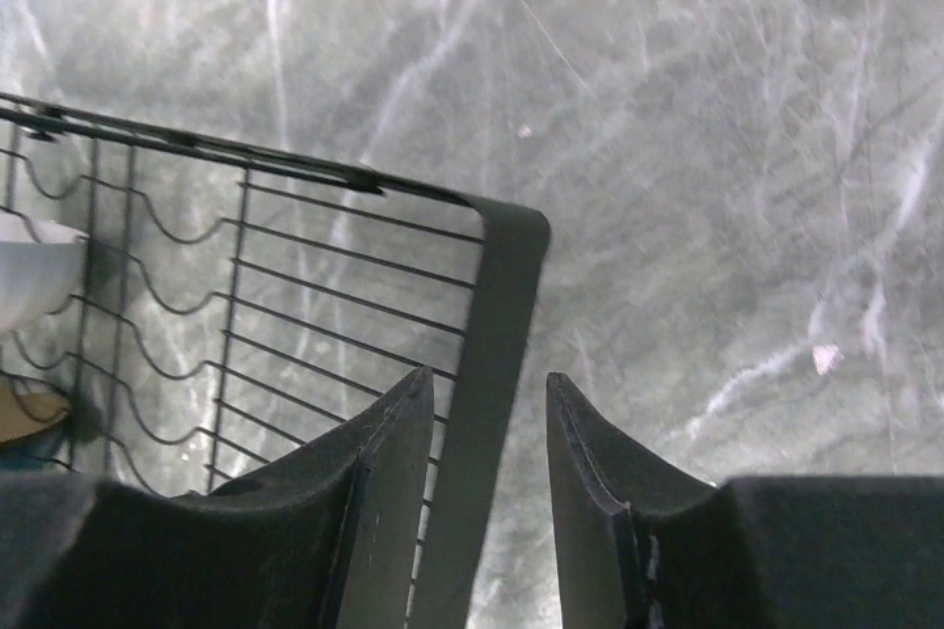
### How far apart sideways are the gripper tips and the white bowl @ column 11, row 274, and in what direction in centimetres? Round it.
left: 26

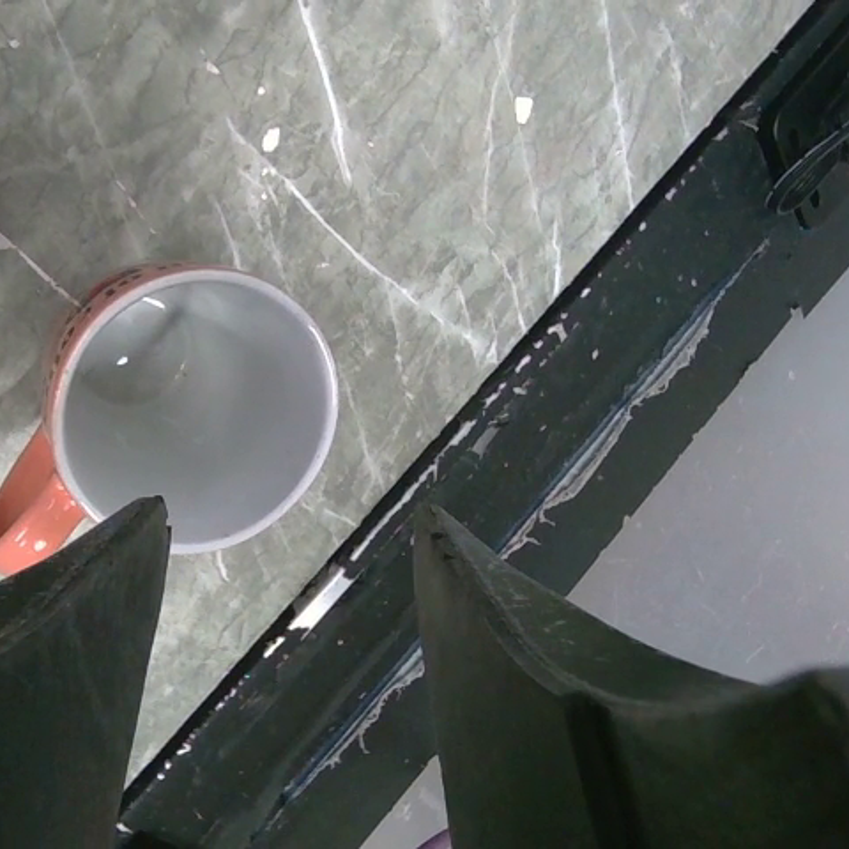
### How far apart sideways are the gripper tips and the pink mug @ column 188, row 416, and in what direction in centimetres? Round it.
left: 4

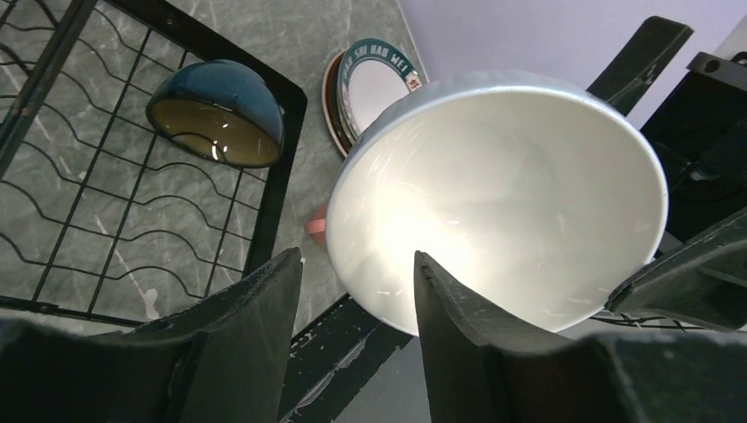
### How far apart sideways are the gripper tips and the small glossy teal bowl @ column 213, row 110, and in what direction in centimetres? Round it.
left: 13

